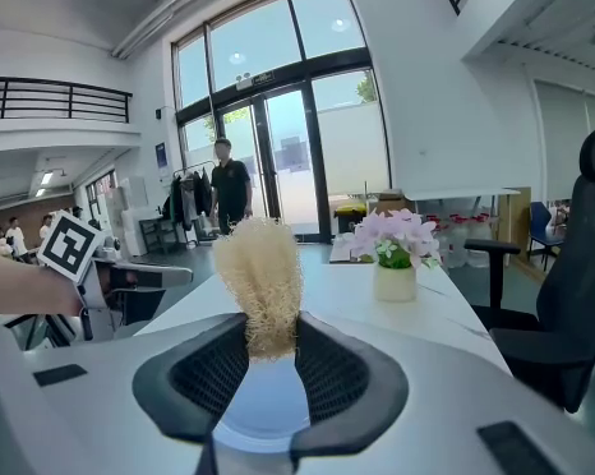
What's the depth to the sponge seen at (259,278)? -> About 0.1m
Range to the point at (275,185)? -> About 2.8m
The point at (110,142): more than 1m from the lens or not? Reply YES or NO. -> YES
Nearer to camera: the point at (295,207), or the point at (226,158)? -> The point at (226,158)
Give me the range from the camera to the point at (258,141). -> About 2.6m
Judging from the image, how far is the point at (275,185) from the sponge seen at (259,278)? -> About 2.8m
